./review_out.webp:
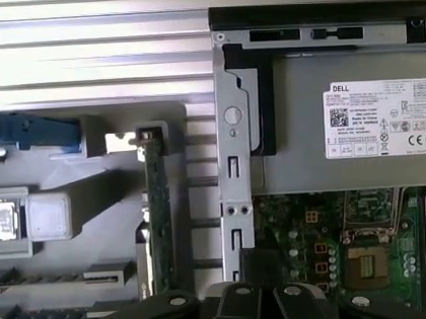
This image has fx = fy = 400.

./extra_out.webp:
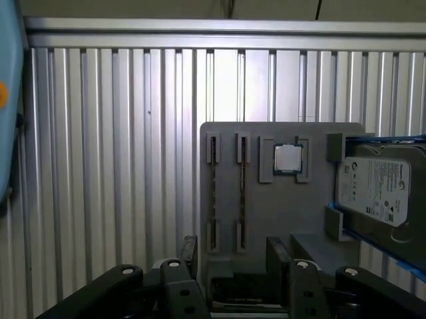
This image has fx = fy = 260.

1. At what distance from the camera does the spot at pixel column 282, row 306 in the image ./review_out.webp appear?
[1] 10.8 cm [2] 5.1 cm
[1] 10.8 cm
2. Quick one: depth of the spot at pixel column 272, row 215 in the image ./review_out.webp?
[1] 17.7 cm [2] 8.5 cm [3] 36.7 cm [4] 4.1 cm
[3] 36.7 cm
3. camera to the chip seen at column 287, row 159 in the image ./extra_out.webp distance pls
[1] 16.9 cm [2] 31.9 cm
[2] 31.9 cm
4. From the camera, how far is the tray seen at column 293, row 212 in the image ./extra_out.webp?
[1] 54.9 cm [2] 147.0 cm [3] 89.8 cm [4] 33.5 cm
[4] 33.5 cm
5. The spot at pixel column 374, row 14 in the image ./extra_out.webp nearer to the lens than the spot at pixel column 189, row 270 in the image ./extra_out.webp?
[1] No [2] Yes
[1] No
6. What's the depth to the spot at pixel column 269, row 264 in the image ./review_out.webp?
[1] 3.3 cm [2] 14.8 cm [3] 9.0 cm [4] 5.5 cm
[2] 14.8 cm
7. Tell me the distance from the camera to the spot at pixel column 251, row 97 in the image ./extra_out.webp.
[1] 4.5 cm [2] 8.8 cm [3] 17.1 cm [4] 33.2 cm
[4] 33.2 cm
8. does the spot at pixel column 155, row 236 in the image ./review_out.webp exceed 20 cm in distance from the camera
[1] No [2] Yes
[2] Yes
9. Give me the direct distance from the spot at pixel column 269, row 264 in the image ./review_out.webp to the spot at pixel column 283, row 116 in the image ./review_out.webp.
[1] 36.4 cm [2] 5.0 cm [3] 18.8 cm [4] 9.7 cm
[4] 9.7 cm
